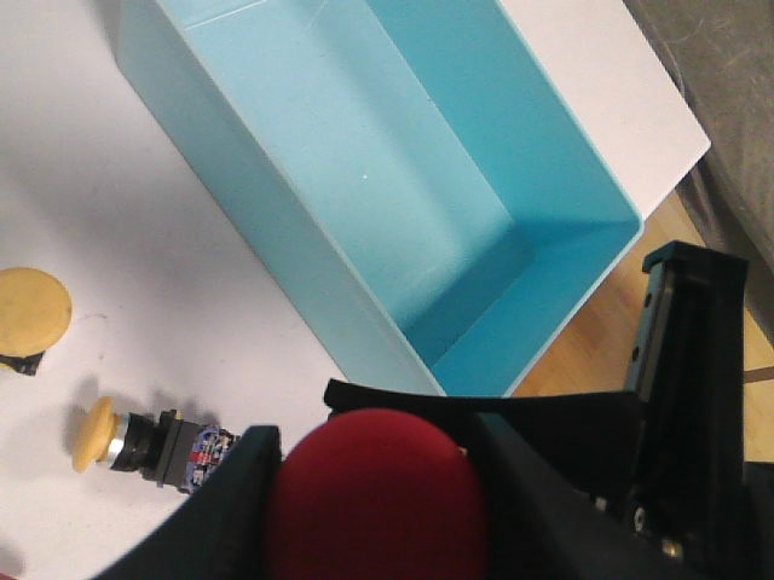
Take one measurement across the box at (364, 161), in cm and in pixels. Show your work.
Physical size: about 24.5 cm
Edge pixels: (252, 244), (525, 44)
Apparent size = sqrt((525 - 252)^2 + (244 - 44)^2) = 338 px
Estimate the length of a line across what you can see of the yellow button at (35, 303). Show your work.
Physical size: about 3.6 cm
Edge pixels: (35, 270), (35, 353)
Apparent size = 353 - 270 = 83 px
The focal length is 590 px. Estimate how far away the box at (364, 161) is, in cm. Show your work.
Depth = focal length * physical size / apparent size = 590 * 24.5 / 338 = 42.8 cm
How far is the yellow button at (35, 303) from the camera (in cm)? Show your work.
Depth = focal length * physical size / apparent size = 590 * 3.6 / 83 = 25.6 cm
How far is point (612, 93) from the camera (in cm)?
64.7
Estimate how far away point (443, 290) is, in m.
0.468
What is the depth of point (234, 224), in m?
0.395
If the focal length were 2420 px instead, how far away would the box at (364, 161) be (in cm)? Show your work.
Depth = focal length * physical size / apparent size = 2420 * 24.5 / 338 = 175.4 cm
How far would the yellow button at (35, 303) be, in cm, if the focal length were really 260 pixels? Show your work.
Depth = focal length * physical size / apparent size = 260 * 3.6 / 83 = 11.3 cm
